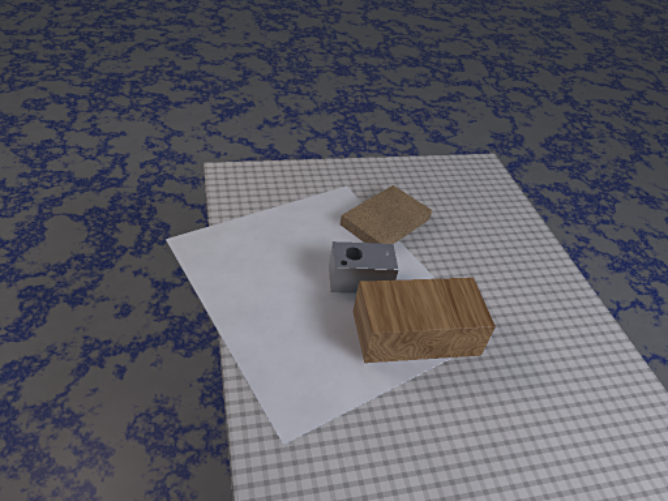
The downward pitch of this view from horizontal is 43°.
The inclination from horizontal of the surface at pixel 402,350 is 90°.
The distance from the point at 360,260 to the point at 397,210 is 218mm.
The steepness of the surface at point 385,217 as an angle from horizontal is 0°.
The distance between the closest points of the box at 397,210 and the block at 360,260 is 39mm.
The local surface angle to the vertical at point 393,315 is 90°.
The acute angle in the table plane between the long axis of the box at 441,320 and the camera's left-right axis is 9°.
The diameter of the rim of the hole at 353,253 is 33mm.
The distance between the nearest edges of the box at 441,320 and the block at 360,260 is 38mm.
